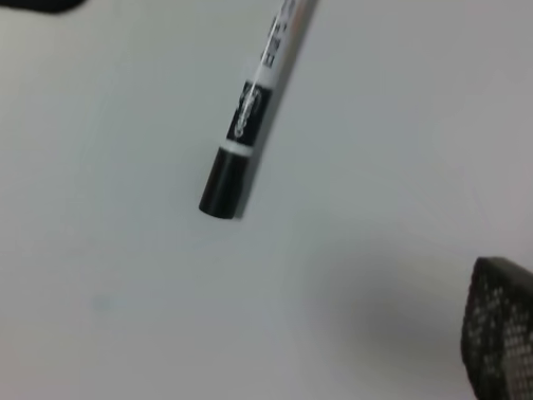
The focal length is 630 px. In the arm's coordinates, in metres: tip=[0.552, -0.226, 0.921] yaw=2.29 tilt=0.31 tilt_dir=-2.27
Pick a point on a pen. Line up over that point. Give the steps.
Pen: pixel (219, 203)
Going straight down, the gripper lands at: (219, 187)
Gap right in the picture ≈ 0.000 m
Gap up in the picture ≈ -0.007 m
Picture right, in the arm's axes = (cos(yaw), sin(yaw)) = (cos(2.29), sin(2.29)) = (-0.659, 0.752)
Picture up, in the arm's axes = (-sin(yaw), cos(yaw)) = (-0.752, -0.659)
Move = gap right × picture right + gap up × picture up = 0.000 × (-0.659, 0.752) + (-0.007) × (-0.752, -0.659) = (0.005, 0.005) m
Goal = tip + move = (0.552, -0.226) + (0.005, 0.005) = (0.557, -0.221) m
Length of the move = √(0.005² + 0.005²) = 0.007 m
Lined up already (within 0.02 m)? 0.007 < 0.02, so yes
